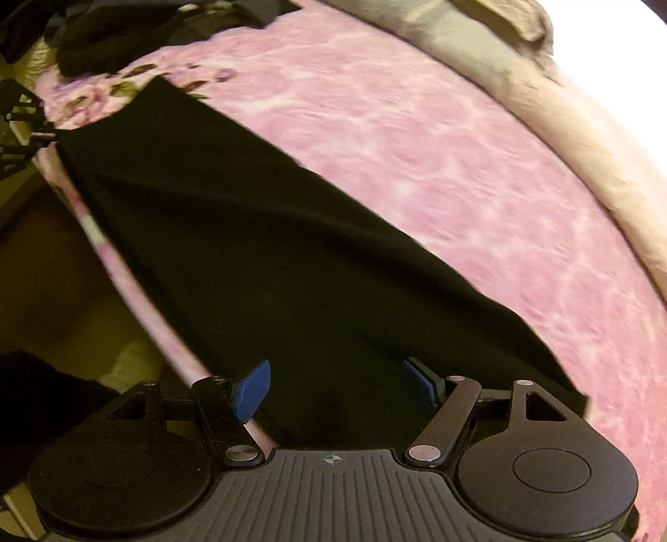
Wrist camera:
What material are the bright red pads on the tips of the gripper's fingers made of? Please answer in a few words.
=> The pads are blue, not red.
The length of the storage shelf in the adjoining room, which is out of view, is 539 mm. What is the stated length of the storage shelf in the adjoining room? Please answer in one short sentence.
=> The storage shelf is stated to be 539 mm long.
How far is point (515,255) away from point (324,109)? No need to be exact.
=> 0.33 meters
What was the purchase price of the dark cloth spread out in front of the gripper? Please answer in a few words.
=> The photo cannot show its price.
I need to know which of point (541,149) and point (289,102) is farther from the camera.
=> point (541,149)
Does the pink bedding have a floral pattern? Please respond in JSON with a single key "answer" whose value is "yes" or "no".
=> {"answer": "yes"}
